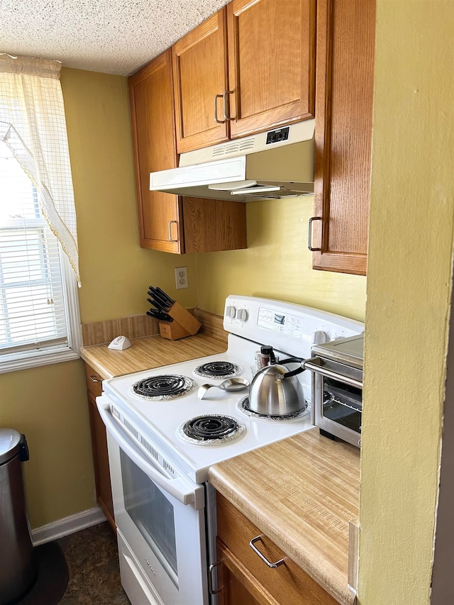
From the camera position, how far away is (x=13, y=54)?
1.92m

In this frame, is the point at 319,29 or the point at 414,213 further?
the point at 319,29

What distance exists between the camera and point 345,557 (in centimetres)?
85

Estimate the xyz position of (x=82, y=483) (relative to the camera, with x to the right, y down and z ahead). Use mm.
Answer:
(-764, 957, 2383)

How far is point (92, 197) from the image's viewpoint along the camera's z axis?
225cm

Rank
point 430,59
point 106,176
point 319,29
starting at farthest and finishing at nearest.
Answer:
1. point 106,176
2. point 319,29
3. point 430,59

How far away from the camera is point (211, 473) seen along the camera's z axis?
116cm

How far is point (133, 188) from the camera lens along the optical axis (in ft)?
7.72

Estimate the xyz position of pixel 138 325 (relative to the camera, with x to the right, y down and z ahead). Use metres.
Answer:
(-0.48, 0.12, 2.46)

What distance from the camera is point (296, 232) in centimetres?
183

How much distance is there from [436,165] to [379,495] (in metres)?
0.45

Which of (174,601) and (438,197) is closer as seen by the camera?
(438,197)

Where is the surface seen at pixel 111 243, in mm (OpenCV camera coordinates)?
(-597, -305, 2332)

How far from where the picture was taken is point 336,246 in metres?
1.26

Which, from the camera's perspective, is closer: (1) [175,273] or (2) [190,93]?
(2) [190,93]

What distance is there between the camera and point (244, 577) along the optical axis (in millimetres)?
1129

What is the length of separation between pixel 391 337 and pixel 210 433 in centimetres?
87

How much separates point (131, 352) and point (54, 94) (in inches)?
48.3

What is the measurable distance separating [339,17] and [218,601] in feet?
5.26

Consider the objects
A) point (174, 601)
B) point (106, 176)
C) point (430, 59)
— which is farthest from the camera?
point (106, 176)

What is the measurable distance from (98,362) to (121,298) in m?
0.44

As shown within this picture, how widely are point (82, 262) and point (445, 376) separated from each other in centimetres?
201

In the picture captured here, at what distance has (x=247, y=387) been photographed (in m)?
1.70
